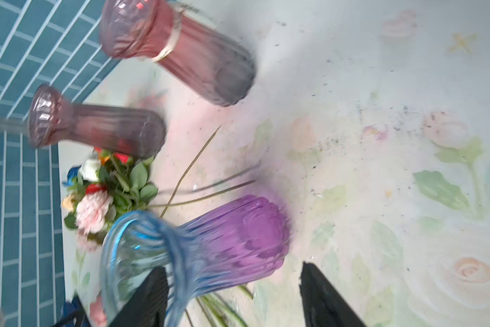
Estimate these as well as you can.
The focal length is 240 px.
- With y pointing up, when moving the mouse from the vase at (146, 30) to the pink rose at (92, 207), is the vertical offset positive or negative?
- negative
- Zoomed in at the top of this image and scrolling down, which of the vase at (146, 30) or the pink rose at (92, 207) comes into view first?
- the vase
- For someone being photographed and looking back at this camera, is the vase at (146, 30) on their right or left?
- right
